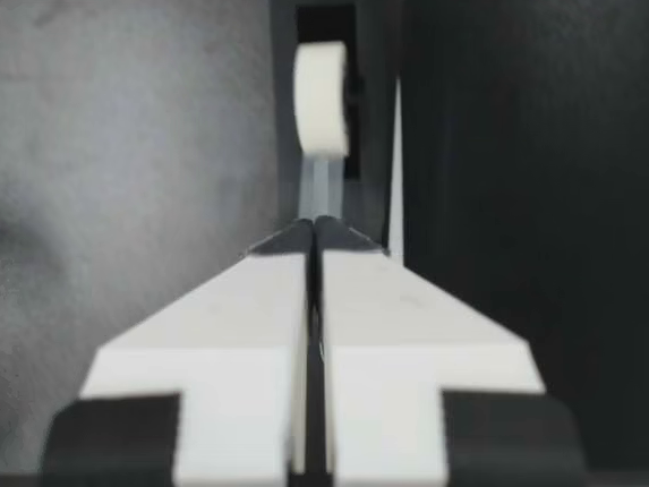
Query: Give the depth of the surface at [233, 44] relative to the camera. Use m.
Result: About 0.386 m
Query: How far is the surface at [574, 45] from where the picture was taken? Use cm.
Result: About 35.6 cm
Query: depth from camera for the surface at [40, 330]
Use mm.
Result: About 400 mm
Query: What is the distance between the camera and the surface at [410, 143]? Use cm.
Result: About 36.7 cm
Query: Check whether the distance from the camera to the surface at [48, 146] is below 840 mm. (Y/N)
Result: Y
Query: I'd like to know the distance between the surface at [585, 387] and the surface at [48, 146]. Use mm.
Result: About 312 mm
